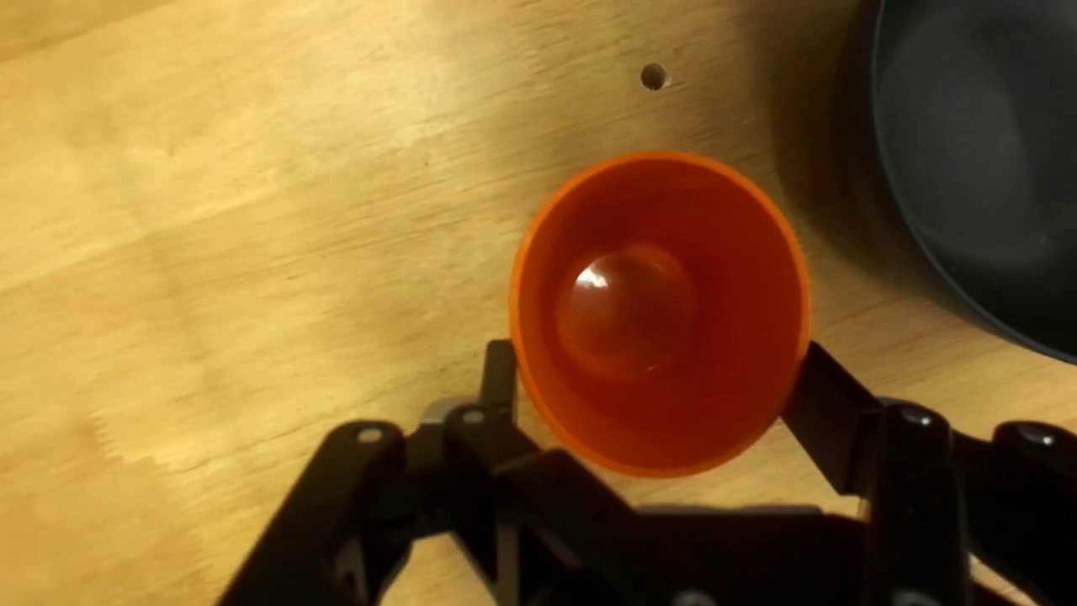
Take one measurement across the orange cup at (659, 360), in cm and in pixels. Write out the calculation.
Real span ≈ 8.2 cm
Edges: (659, 152), (659, 476)
Span in the image = 476 - 152 = 324 px
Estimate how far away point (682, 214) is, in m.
0.186
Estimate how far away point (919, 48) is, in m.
0.239
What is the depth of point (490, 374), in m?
0.142
